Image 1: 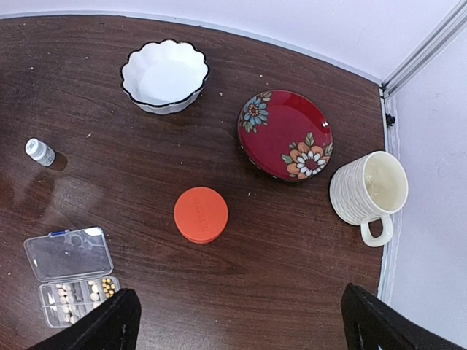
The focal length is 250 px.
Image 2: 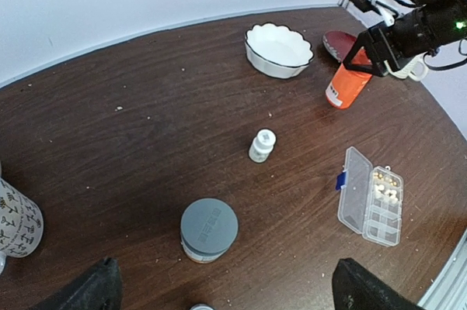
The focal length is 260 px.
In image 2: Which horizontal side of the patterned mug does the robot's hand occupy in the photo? right
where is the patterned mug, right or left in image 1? right
